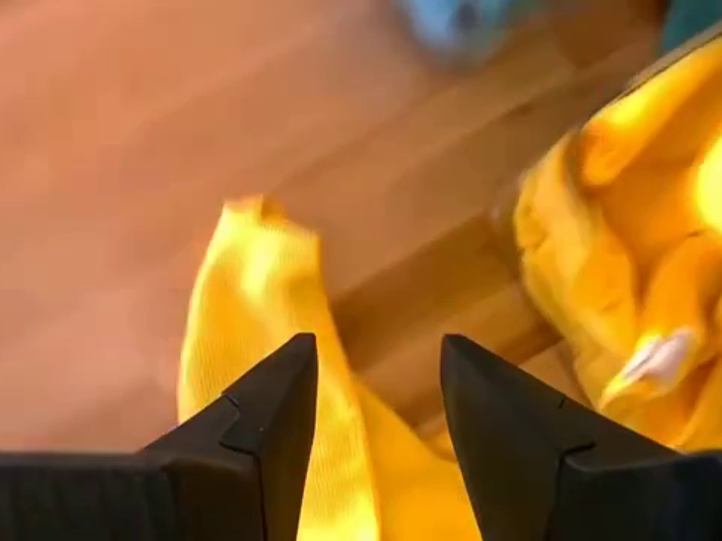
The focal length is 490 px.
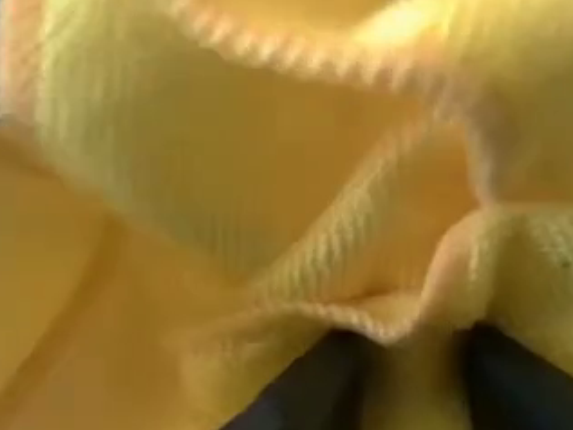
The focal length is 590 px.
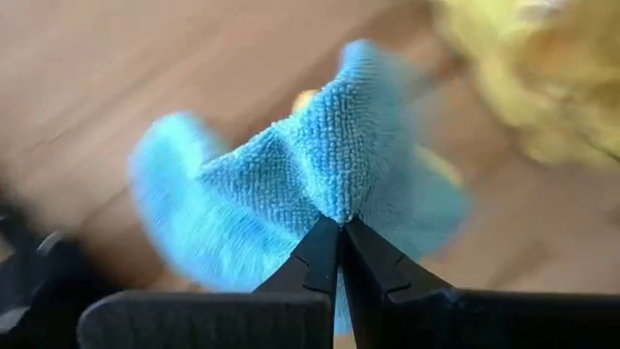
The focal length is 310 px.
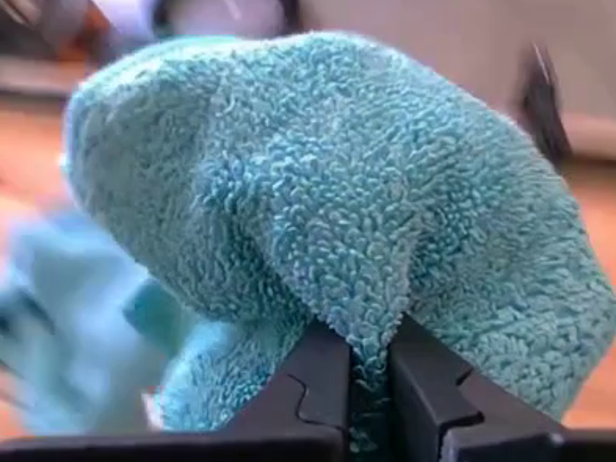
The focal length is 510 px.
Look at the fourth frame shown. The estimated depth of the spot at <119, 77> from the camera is 4.3 in.
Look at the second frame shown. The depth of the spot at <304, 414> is 2.7 in.
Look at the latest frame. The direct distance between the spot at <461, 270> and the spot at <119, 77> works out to 3.2 in.
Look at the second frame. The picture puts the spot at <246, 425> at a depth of 2.6 in.
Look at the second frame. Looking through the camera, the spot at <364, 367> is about 4.0 in away.
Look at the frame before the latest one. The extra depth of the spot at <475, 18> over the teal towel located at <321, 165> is 5.5 in.
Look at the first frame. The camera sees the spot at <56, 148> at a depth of 10.0 in.
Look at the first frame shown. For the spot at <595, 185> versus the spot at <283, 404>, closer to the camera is the spot at <283, 404>.
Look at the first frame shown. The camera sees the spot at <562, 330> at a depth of 11.2 in.
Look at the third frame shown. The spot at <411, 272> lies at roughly 2.6 in from the camera.
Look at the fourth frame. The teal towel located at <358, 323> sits 3.5 in from the camera.
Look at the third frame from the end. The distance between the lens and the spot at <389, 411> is 3.9 in.
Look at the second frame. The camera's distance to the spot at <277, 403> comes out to 2.9 in.
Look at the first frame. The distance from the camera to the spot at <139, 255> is 10.2 in.
